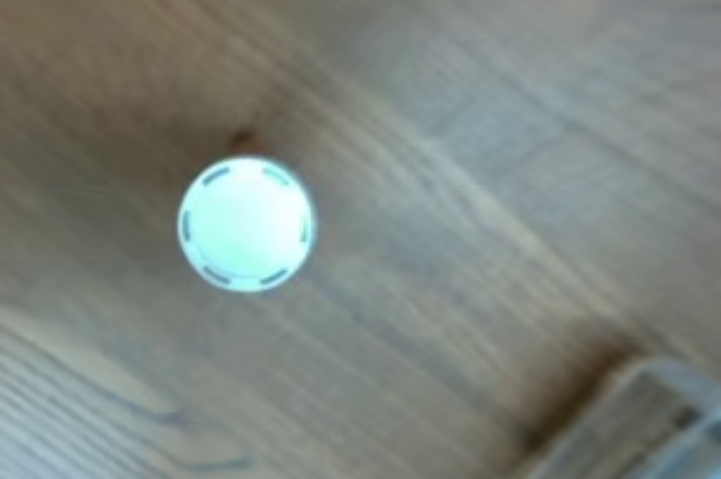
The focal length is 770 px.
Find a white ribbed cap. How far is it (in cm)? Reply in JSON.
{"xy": [247, 209], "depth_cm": 19.3}
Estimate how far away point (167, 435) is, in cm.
35.8
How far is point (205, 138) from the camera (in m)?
0.320
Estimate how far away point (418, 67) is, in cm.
31.1
